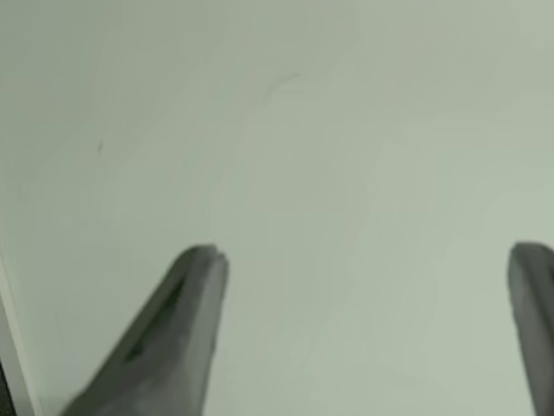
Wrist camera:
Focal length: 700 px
### Determine whether the spot at pixel column 90, row 53 or the spot at pixel column 46, row 378 is closer to the camera.
The spot at pixel column 90, row 53

### Give an estimate of the distance between the spot at pixel column 211, row 185 and the spot at pixel column 288, row 128.
97 mm

### depth from camera for the spot at pixel column 288, row 128
619 mm

### what is the distance from camera to the spot at pixel column 321, row 324 minus the distance to the spot at pixel column 396, row 12
159 mm

### In this picture, how far from the camera is the spot at pixel column 211, row 185?
662 mm

### What is the depth value of the spot at pixel column 479, row 373?
706 mm

### Work out how far the spot at pixel column 46, row 378 is from the spot at pixel column 396, row 12.
570 mm

